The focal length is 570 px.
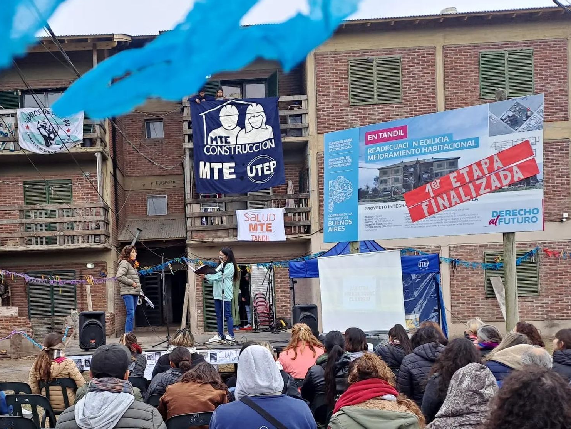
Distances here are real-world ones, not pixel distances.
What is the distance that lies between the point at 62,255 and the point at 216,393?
1520cm

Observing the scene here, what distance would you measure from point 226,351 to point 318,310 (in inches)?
310

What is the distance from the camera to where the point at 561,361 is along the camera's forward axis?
470cm

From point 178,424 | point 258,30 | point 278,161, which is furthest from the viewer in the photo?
point 278,161

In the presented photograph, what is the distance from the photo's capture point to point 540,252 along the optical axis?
1668 centimetres

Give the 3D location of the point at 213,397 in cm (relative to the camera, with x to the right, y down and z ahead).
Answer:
(-56, 144, 449)

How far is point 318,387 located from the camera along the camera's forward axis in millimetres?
5374

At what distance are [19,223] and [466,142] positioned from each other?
13528 mm

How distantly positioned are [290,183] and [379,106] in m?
3.59

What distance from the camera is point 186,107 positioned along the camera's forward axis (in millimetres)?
17082

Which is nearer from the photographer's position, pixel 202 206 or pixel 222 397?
pixel 222 397

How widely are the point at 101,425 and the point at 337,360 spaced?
8.58 ft

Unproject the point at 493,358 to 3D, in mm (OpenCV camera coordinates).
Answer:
(1441, 997, 3972)

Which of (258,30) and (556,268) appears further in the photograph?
(556,268)

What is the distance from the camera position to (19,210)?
17372 mm

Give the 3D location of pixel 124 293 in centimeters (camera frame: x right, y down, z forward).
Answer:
(-288, 140, 1021)

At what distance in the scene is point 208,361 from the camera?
8828 millimetres

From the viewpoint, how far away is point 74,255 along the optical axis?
59.9 feet

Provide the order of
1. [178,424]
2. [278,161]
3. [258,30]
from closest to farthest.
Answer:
[178,424] < [258,30] < [278,161]

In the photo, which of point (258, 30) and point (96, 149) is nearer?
point (258, 30)

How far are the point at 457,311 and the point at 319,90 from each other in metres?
7.70

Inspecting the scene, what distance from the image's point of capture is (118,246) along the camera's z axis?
1938 centimetres

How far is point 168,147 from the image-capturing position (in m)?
20.1
